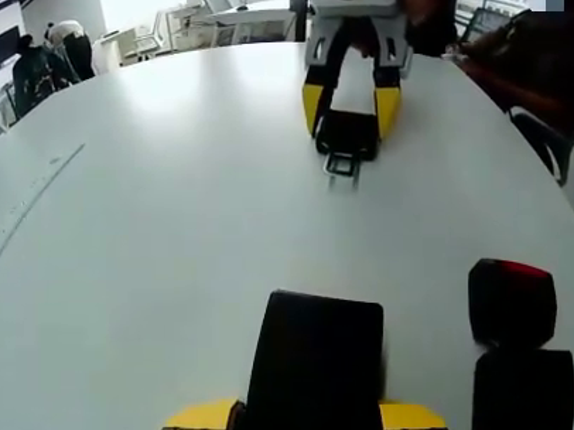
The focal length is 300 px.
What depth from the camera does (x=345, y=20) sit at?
0.807 feet

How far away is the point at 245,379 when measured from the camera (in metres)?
0.126

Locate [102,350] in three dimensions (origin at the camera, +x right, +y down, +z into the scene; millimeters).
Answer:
(-109, 73, 137)

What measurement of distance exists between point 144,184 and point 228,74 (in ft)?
0.947

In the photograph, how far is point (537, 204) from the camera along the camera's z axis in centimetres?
20.2

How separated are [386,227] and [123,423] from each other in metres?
0.195

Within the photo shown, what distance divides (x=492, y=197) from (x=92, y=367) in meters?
0.312

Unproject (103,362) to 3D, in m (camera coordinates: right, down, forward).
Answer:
(-0.106, 0.078, 0.132)

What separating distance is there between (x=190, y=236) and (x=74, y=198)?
161 mm

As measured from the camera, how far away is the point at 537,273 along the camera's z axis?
4.71 inches

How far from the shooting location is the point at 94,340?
5.58 inches

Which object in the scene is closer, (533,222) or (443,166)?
(533,222)

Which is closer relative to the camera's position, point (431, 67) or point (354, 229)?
point (354, 229)

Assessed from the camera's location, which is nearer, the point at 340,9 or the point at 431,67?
the point at 340,9

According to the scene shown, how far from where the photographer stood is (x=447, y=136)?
0.277 metres

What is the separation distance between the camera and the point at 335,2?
0.739ft

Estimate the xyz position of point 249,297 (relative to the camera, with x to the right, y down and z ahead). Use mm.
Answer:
(-21, 45, 159)

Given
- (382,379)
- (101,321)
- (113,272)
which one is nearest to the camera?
(382,379)

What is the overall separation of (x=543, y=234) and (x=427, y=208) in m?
0.109

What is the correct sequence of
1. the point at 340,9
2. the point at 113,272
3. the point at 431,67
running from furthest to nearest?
the point at 431,67 → the point at 340,9 → the point at 113,272

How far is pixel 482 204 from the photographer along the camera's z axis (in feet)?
0.665

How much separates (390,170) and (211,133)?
18.0 cm

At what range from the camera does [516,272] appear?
122 millimetres
